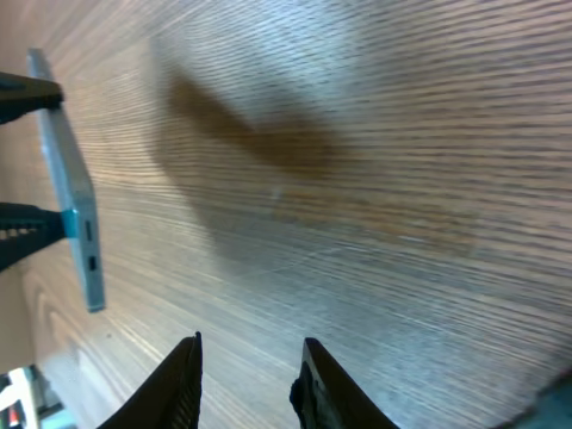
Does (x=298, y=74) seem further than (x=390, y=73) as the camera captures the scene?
Yes

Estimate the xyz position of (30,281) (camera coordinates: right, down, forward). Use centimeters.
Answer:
(-45.5, 12.0, 64.6)

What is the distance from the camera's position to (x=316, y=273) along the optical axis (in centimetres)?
17.6

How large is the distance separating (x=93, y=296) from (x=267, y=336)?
95 millimetres

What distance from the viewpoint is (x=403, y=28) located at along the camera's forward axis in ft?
0.429

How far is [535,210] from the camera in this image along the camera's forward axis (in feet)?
0.377

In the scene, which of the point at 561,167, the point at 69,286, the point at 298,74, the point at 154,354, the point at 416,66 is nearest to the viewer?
the point at 561,167

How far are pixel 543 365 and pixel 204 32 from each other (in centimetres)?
20.2

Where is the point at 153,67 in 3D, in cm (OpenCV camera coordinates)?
(-8.6, -9.5, 24.2)

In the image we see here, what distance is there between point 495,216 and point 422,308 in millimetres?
42

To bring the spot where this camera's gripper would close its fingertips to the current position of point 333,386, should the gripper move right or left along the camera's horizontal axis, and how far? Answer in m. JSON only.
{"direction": "right", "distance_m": 0.017}

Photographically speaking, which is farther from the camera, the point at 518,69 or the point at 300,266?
the point at 300,266

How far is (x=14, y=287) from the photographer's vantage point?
28.29 inches

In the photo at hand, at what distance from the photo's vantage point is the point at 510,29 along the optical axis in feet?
0.365

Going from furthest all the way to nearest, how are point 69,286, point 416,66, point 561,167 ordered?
point 69,286 → point 416,66 → point 561,167

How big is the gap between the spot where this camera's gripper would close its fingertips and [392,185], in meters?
0.081

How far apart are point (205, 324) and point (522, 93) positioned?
21.1 centimetres

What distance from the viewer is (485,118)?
11.9 cm

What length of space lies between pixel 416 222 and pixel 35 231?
0.598 feet

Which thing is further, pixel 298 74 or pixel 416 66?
pixel 298 74

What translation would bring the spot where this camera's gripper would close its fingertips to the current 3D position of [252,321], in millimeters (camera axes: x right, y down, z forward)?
(-10, 25, 120)

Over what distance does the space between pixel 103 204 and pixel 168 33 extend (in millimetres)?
181

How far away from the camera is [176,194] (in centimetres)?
24.7

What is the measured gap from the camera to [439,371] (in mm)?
143

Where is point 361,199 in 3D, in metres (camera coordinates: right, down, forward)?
(0.029, -0.006, 0.153)

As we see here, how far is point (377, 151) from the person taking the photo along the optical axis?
14.5 centimetres

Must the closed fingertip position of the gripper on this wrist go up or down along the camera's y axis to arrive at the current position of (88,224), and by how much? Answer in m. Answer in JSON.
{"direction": "up", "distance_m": 0.031}
